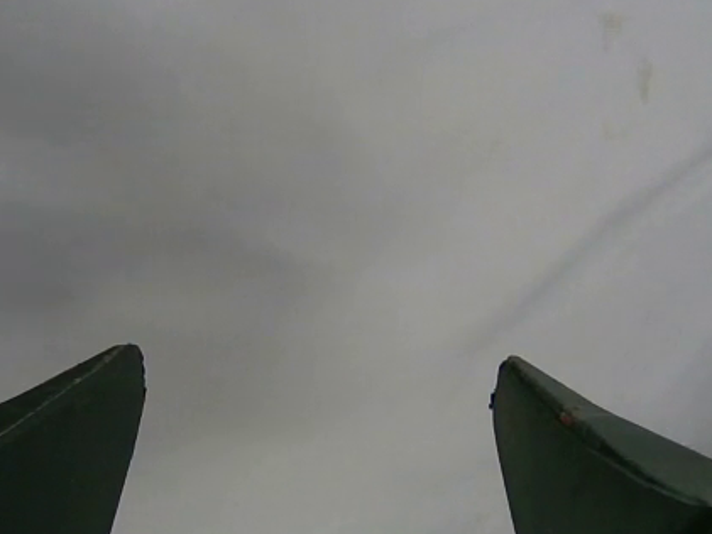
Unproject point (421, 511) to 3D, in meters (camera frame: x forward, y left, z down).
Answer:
(0.289, -0.029, 0.107)

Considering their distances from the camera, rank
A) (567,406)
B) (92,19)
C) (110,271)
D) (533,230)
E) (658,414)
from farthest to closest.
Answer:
(658,414) → (533,230) → (110,271) → (92,19) → (567,406)

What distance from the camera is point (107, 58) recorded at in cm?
16.7

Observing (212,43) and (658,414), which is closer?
(212,43)

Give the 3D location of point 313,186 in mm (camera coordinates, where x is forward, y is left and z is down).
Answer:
(210, 13, -25)

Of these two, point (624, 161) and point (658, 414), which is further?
point (658, 414)

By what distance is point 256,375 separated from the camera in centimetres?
22.0

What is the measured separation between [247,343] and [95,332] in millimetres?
49

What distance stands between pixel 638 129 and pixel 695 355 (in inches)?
6.14

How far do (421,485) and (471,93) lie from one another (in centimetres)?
16.2

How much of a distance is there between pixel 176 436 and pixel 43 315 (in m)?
0.06

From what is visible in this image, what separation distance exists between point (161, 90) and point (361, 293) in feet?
0.32

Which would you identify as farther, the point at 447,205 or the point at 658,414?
the point at 658,414

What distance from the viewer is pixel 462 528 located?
30.9cm

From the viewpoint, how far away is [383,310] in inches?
9.48

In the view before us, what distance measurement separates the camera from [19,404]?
0.342 feet

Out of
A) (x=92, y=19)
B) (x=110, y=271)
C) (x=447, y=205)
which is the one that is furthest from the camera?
(x=447, y=205)

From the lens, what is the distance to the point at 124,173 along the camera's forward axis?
0.582ft

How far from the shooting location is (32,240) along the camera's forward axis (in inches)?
6.70

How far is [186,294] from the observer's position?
0.650ft

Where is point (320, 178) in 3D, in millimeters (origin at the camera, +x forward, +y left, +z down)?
(210, 11, -28)

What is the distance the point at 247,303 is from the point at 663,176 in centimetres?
20.3

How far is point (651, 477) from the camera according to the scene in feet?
0.26
